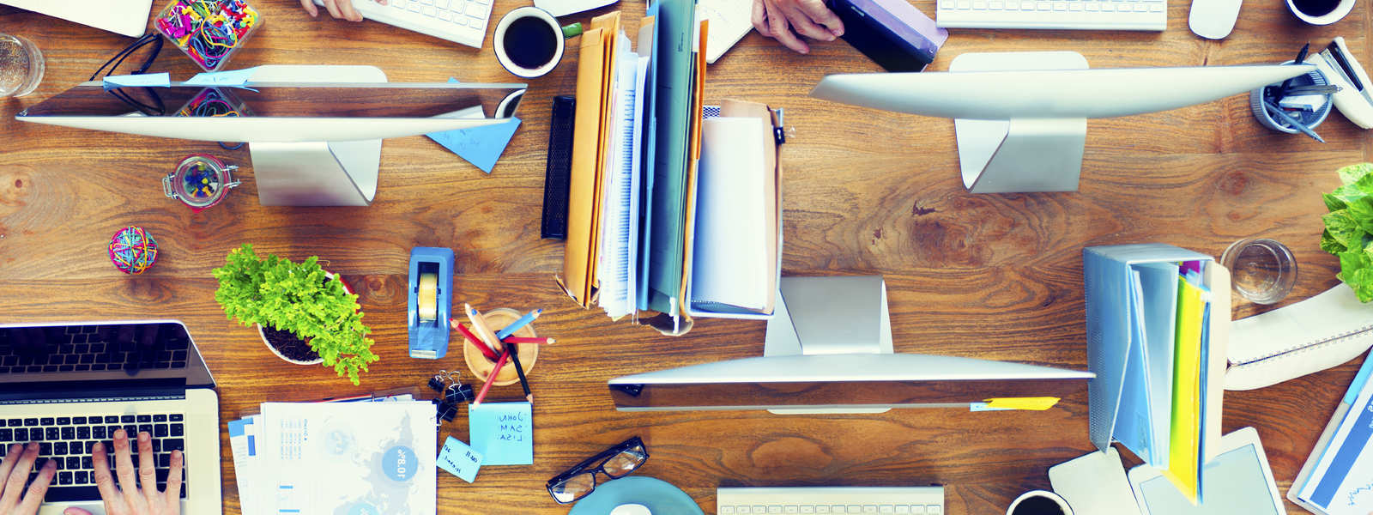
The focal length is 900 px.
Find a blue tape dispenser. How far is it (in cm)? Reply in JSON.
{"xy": [430, 301], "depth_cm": 122.3}
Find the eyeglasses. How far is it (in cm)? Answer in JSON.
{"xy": [595, 466], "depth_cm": 128.8}
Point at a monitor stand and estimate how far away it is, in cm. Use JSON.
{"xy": [1020, 137], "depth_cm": 116.2}
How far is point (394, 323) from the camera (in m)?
1.285
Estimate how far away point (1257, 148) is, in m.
1.287
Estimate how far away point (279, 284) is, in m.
1.101
